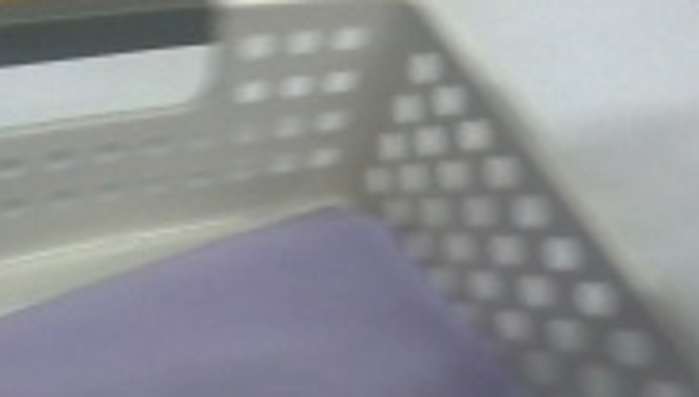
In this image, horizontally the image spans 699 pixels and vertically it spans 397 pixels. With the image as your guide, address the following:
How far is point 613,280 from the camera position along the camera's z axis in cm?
20.3

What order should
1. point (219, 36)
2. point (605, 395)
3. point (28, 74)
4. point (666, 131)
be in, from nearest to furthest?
point (605, 395) < point (219, 36) < point (28, 74) < point (666, 131)

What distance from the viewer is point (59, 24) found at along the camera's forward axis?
21.6 centimetres

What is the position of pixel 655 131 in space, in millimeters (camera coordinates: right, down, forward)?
(136, -29, 386)

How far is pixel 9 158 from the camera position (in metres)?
0.233

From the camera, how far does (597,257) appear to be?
0.207 meters

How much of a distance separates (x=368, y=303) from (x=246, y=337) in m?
0.041

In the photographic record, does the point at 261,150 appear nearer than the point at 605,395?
No

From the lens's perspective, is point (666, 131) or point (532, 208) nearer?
point (532, 208)

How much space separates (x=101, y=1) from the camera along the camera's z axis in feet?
0.733

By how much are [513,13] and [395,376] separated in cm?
24.4

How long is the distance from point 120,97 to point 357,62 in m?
0.104

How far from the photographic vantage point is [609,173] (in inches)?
14.10

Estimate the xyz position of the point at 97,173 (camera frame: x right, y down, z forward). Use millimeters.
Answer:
(-77, -7, 251)

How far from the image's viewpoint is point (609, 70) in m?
0.410

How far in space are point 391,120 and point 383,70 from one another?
0.016 meters

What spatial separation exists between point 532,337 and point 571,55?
0.216 metres

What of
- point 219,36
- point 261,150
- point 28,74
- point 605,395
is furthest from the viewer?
point 28,74

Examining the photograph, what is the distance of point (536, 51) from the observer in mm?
408

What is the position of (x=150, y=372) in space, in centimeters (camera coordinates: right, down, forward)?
(-5.6, 4.9, 22.6)

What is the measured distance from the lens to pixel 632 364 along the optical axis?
0.201 m

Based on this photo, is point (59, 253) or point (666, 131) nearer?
point (59, 253)

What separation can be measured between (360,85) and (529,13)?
18.6 centimetres
